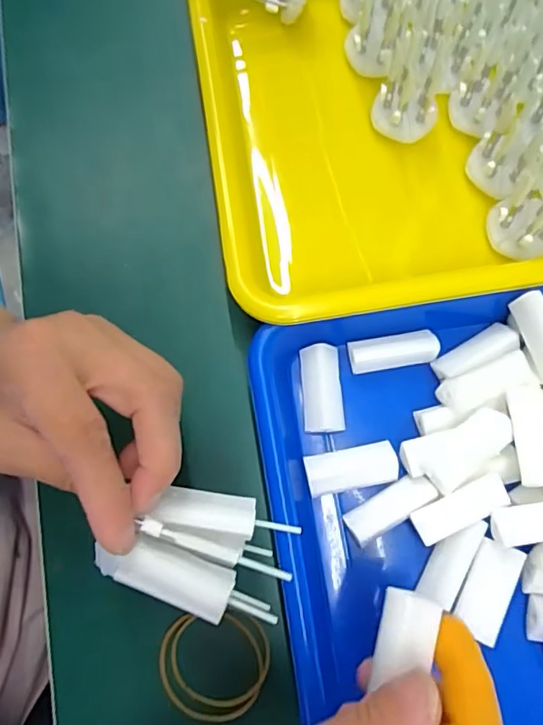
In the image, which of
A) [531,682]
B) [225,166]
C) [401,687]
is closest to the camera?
[401,687]

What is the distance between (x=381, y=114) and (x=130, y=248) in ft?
0.57

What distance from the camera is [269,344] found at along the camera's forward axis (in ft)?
0.93

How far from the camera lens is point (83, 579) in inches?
11.43

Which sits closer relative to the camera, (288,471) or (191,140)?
(288,471)

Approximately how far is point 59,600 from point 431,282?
0.828 feet

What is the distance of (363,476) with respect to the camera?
0.923 feet

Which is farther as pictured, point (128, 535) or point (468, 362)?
point (468, 362)

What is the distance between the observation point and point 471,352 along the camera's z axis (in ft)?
0.96

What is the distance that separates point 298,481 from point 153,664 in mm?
117

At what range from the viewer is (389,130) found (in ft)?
1.08

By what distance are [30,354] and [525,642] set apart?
259mm

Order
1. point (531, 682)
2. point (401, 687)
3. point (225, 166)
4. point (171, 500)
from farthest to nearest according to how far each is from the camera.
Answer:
point (225, 166)
point (531, 682)
point (171, 500)
point (401, 687)

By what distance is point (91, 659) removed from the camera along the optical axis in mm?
279

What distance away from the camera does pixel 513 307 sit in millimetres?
285

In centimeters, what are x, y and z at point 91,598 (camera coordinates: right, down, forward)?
(-9.4, 12.3, 28.8)

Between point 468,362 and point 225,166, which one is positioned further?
point 225,166

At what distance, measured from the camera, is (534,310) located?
280 mm

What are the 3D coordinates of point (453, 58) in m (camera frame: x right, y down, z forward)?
(0.109, -0.182, 0.331)

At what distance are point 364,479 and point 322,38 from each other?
0.27 metres

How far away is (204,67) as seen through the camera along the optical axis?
1.098 feet

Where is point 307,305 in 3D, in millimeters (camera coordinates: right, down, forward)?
(18, -29, 276)

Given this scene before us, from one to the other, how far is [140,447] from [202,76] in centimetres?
24.4
